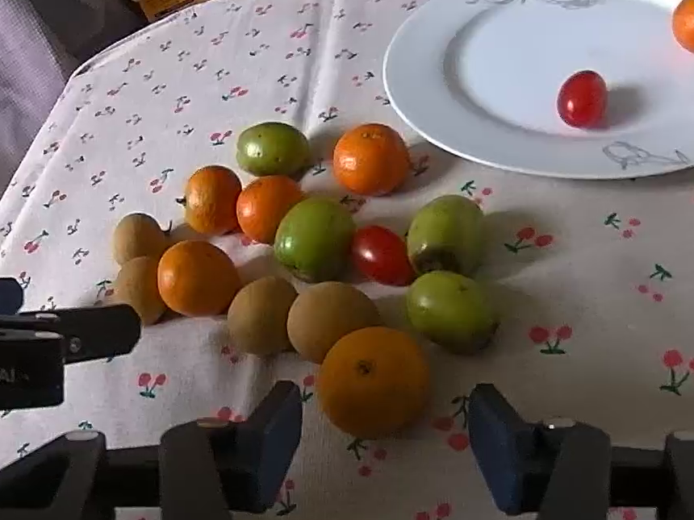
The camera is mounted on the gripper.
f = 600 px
> Pick the bigger one in real life: the orange seen at (374, 380) or the red cherry tomato seen at (581, 104).
the orange
> Thinking about the orange seen at (374, 380), would the white plate seen at (478, 64) need to go farther away from the camera or closer to the camera to end up in the same spot?
closer
> Toward the orange seen at (374, 380), does the red cherry tomato seen at (581, 104) need to move up or down in the image?
down
> To bring the orange seen at (374, 380) to the red cherry tomato seen at (581, 104), should the robot move it toward the left or the right side of the image?
right
